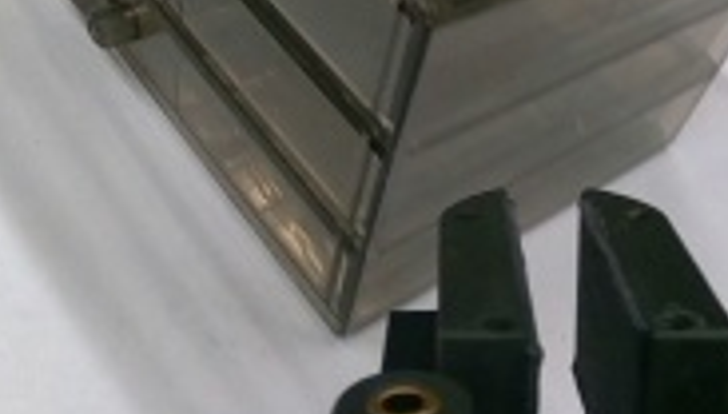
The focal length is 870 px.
- Which is at less depth: the spot at pixel (17,412) or the spot at pixel (511,85)?
- the spot at pixel (511,85)
- Checking: how far is the spot at pixel (332,197) from my camera right now in cm?
- around 18.7 cm
- depth from camera for the spot at pixel (228,137)
I need it in cm.
- around 22.1 cm
- What distance separates the spot at pixel (511,89) from the camera in cm?
- around 16.8 cm
- What's the z-distance of the spot at pixel (113,185) from the camera in cm?
- around 23.3 cm
- how far away is the spot at pixel (491,77) from the camera in this shot
I need it in cm.
- around 15.9 cm
